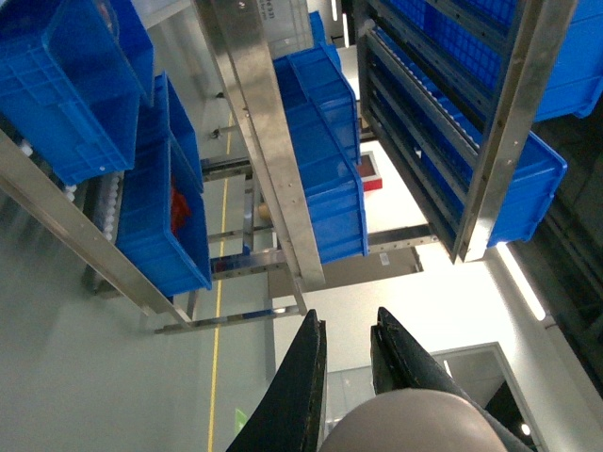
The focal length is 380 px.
The camera is separated from the spot at (384, 135) by 173.7 cm.
The distance of the spot at (361, 212) from the spot at (157, 261) is about 64.7 cm.
From the viewpoint of this photo, the spot at (496, 39) is 77.4 cm away.
From where the picture was taken, the spot at (157, 261) is about 117.3 cm away.
The spot at (361, 212) lies at roughly 104.3 cm from the camera.
In camera coordinates, the spot at (520, 201) has a depth of 110.9 cm.
